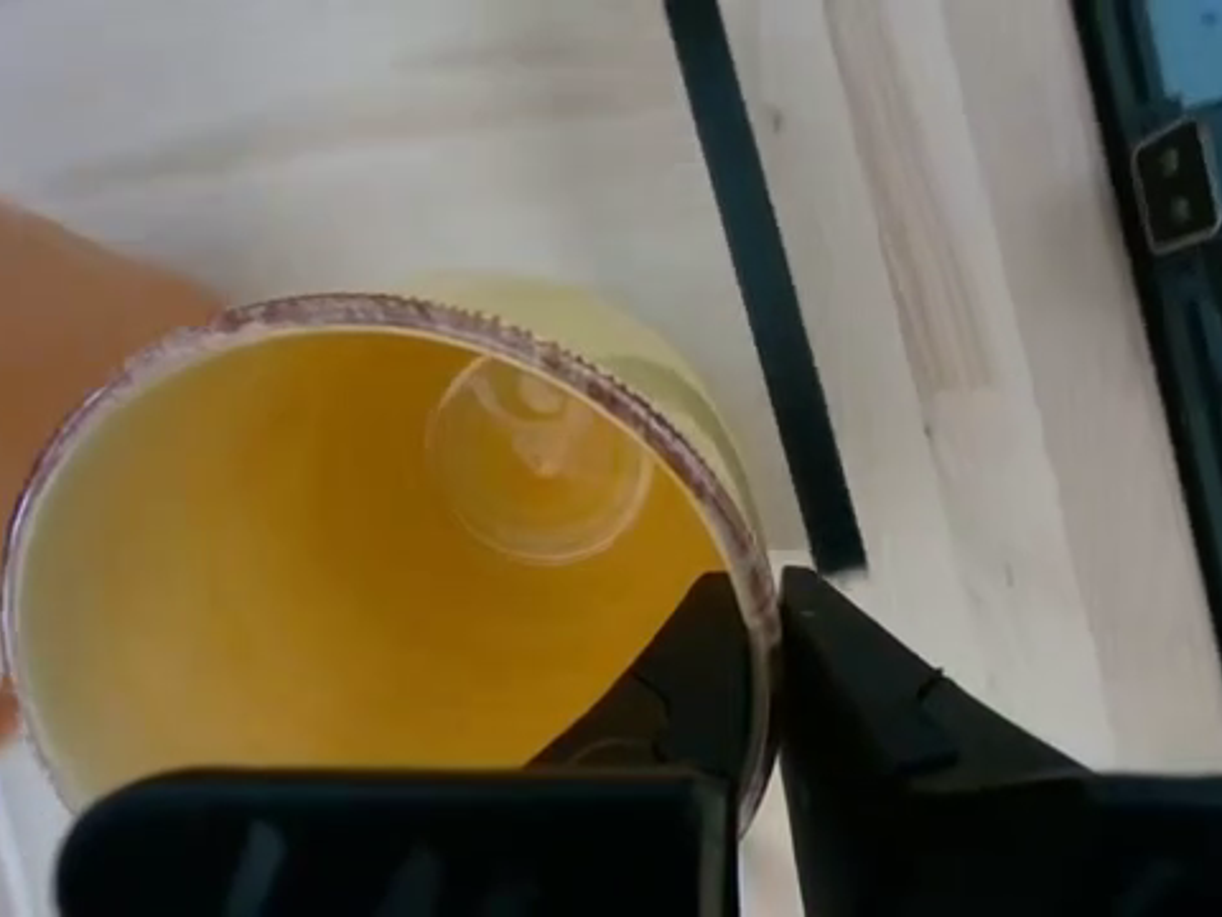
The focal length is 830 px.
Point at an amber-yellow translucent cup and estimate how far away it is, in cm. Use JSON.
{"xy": [383, 510], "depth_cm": 14.9}
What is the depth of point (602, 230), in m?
0.214
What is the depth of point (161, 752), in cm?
10.8
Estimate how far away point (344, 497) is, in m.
0.141
